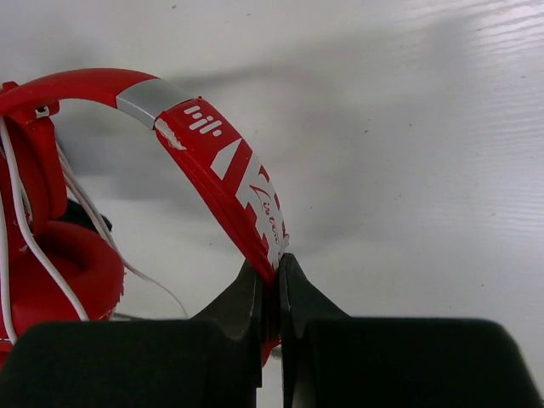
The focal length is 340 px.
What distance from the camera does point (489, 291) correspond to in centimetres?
25.5

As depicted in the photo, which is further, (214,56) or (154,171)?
(154,171)

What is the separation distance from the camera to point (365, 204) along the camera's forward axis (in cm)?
27.0

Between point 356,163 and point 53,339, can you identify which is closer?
point 53,339

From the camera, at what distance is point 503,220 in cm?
23.1

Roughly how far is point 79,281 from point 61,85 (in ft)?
0.34

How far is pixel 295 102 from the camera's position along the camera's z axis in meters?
0.26

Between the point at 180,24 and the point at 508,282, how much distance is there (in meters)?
0.33

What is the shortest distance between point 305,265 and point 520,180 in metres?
0.18

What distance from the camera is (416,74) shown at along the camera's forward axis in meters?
0.22

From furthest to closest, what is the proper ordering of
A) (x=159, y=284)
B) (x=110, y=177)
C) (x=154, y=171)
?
(x=159, y=284) > (x=110, y=177) > (x=154, y=171)

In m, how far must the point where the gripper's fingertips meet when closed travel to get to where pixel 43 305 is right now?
0.12

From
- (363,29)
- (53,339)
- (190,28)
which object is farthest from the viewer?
(190,28)

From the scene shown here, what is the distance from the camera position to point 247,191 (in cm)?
10.9

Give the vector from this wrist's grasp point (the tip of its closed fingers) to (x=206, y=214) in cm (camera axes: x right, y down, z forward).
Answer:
(-7.2, -1.5, 20.0)

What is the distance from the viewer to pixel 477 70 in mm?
203

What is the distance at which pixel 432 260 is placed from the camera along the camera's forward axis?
26.5cm

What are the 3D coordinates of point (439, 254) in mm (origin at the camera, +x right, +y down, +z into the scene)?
(127, 36, 260)

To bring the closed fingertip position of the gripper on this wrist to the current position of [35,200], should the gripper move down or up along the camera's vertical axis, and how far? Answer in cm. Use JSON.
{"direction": "up", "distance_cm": 2.5}

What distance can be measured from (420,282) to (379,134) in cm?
12.8

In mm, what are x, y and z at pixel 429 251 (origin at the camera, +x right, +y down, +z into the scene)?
(120, 34, 263)

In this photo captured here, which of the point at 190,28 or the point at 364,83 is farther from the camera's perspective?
the point at 190,28

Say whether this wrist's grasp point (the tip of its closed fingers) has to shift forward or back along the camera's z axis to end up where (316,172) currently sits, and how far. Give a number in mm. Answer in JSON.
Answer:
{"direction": "forward", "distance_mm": 128}

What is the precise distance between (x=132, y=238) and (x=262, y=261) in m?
0.36

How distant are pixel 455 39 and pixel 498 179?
0.10 m

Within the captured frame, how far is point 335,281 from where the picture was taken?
0.31 m

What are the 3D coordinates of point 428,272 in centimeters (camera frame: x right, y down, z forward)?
(12.2, 5.2, 27.0)
